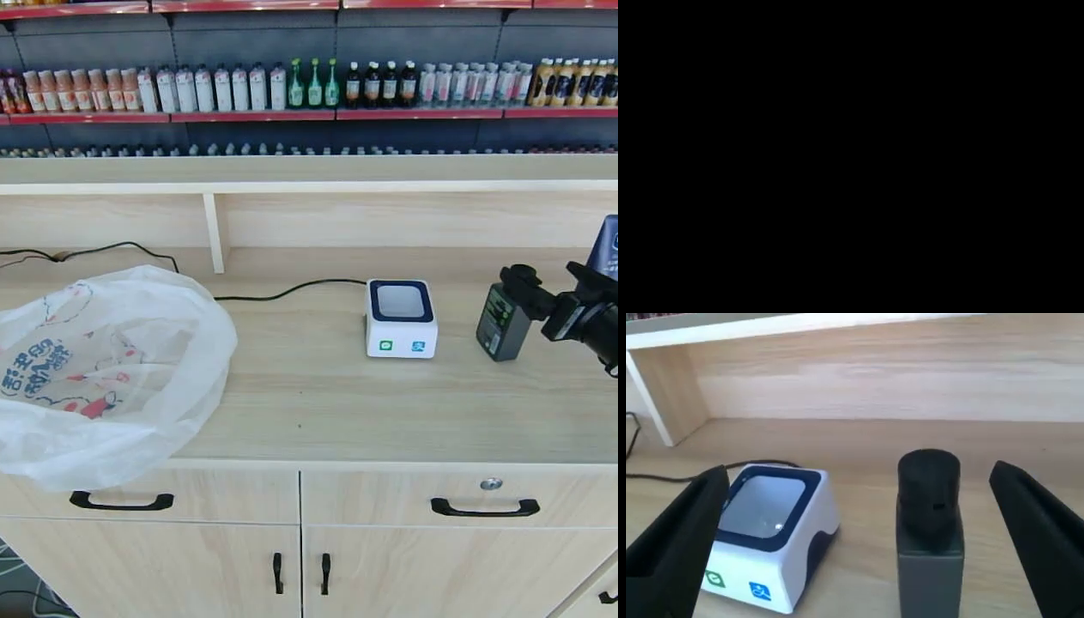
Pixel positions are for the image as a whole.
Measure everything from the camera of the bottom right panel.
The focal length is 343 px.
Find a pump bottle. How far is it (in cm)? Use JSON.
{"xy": [929, 562], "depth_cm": 16.6}
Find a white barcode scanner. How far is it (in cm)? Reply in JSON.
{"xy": [766, 536], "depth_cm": 26.9}
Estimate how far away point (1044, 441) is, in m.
0.40
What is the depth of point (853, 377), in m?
0.48
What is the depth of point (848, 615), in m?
0.27
